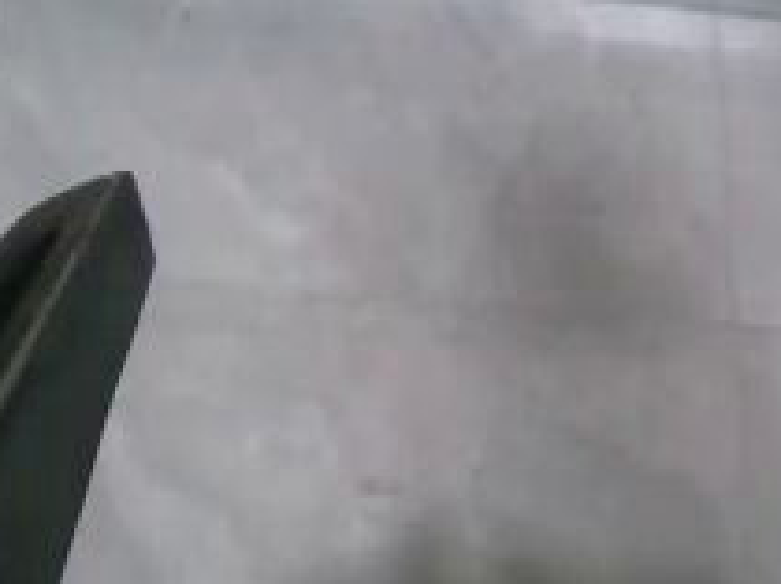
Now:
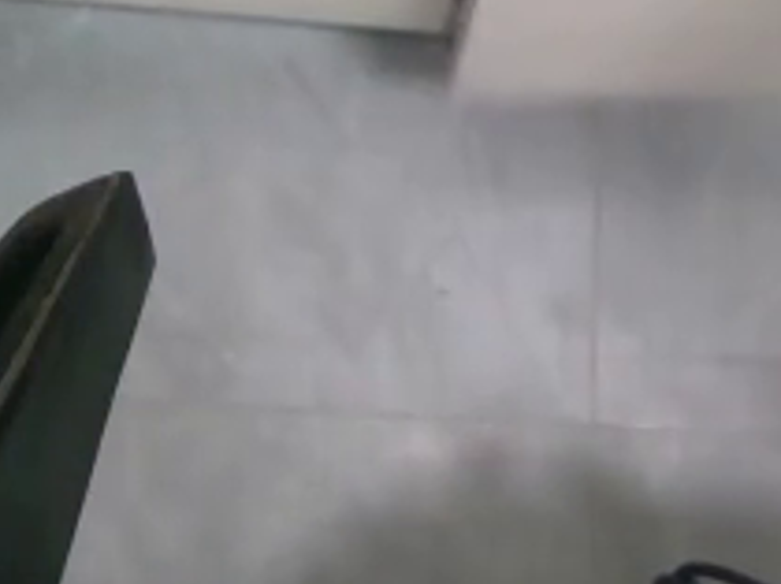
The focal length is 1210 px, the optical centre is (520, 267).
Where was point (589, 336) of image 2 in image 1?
[722, 245]
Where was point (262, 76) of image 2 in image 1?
[427, 18]
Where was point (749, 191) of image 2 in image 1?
out of view
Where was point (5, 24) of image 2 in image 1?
out of view
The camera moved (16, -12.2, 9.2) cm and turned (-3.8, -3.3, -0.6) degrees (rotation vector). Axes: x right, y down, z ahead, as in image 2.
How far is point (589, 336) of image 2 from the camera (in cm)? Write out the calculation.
Match in image 1: (722, 245)
Lens distortion: small
Corrected for the turn = (722, 245) rotated by (3.8, 3.3, 0.6) degrees = (796, 166)
Shift in x = 796 − 589 = 207 px
Pixels from centre = 796 − 520 = 276 px
Depth = (focal length × move right − pixels from centre × move ahead) / shift = (1210 × 16 − 276 × 9.2) / 207 = (19360 − 2539.2) / 207 = 16820.8 / 207 = 81.3 cm
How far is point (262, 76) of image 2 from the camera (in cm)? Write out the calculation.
Match in image 1: (427, 18)
Lens distortion: small
Corrected for the turn = (427, 18) rotated by (3.8, 3.3, 0.6) degrees = (499, -67)
Shift in x = 499 − 262 = 237 px
Pixels from centre = 499 − 520 = -21 px
Depth = (focal length × move right − pixels from centre × move ahead) / shift = (1210 × 16 − (-21) × 9.2) / 237 = (19360 − (-193.2)) / 237 = 19553.2 / 237 = 82.5 cm
